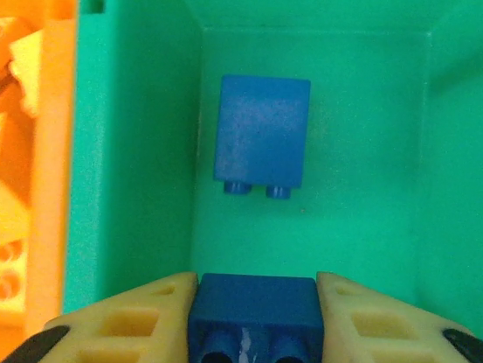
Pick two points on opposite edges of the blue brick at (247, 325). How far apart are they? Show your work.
True size ≈ 2.9 cm
Edge pixels: (188, 325), (322, 325)
Apparent size = 322 - 188 = 134 px
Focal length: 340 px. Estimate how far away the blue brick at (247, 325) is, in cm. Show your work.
Distance = focal length × true size / apparent size = 340 × 2.9 / 134 = 7.4 cm
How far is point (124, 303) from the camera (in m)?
0.073
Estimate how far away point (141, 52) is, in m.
0.096
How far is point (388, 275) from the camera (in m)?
0.147
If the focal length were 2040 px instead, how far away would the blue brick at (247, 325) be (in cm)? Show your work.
Distance = focal length × true size / apparent size = 2040 × 2.9 / 134 = 44.1 cm
